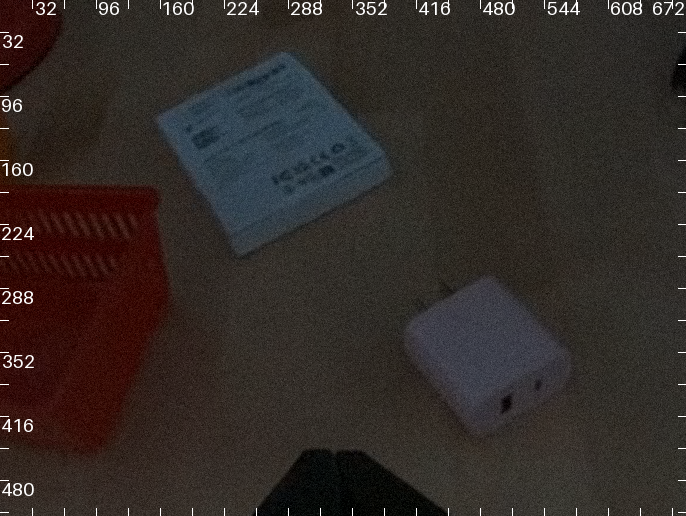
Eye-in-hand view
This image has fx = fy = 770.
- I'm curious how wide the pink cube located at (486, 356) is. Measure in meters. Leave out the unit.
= 0.044
